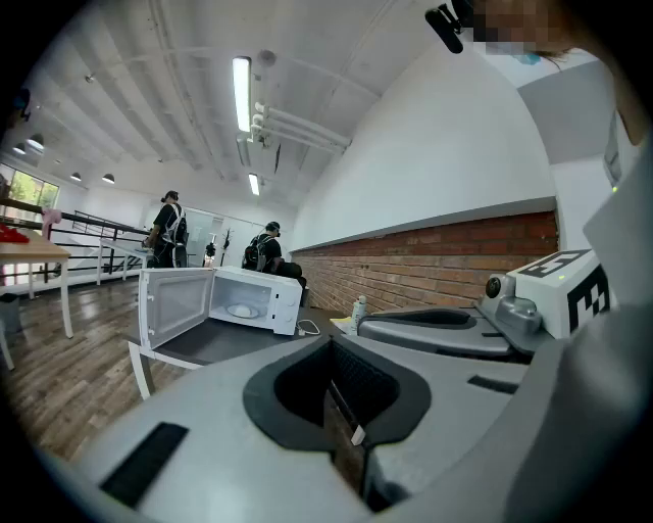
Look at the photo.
Input: What's the camera's distance to the plate seen at (243, 312) (feet)? Reply in plain English.
Output: Around 2.4ft.
Input: Estimate the camera's range to point (388, 239). Measure in feet. Reply in plain English.
Output: Roughly 3.3ft.
Input: Along the viewing direction, how far away is point (438, 301) (feet)? Reply in plain English.
Output: About 2.0ft.
Input: Of point (301, 282) and point (215, 229), which one is farther from the camera? Reply in plain English.
Output: It would be point (215, 229).
Input: Between point (253, 173) and point (400, 358), which is at greater depth? Reply in plain English.
Output: That's point (253, 173).
Input: please estimate depth for point (331, 168)
Measure in feet. Reply in plain English.
Output: It's roughly 7.8ft from the lens.
Input: Find the distance between the plate seen at (243, 312) and point (301, 282). Measure in feet. Reply in plain English.
Output: Estimated: 4.3ft.
Input: Estimate the true distance between point (215, 229) and point (331, 168). Measure in feet. Reply in plain English.
Output: ~13.2ft
